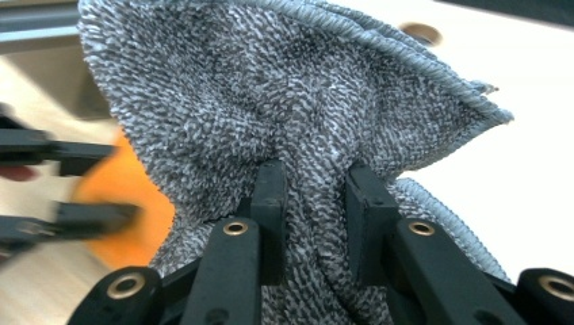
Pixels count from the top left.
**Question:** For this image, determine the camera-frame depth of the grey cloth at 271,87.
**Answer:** 89 millimeters

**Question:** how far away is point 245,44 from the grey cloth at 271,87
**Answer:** 15 millimeters

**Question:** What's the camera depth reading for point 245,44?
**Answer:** 87 millimeters

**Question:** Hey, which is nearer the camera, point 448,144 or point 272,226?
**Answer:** Point 272,226

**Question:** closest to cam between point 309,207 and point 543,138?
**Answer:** Point 309,207

